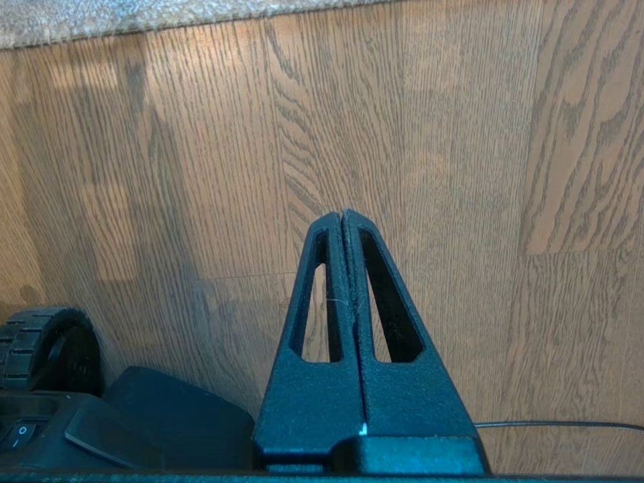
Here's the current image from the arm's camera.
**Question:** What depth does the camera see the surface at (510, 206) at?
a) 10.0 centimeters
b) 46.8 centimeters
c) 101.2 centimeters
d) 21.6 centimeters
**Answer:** b

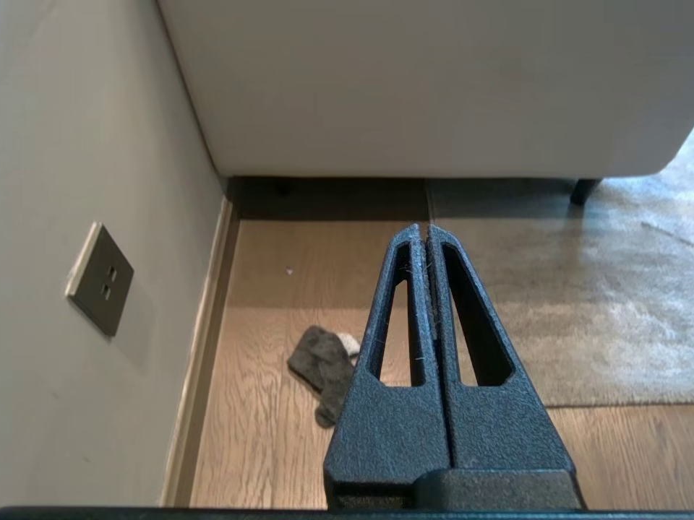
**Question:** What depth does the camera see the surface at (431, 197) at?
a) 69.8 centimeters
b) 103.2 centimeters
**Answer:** b

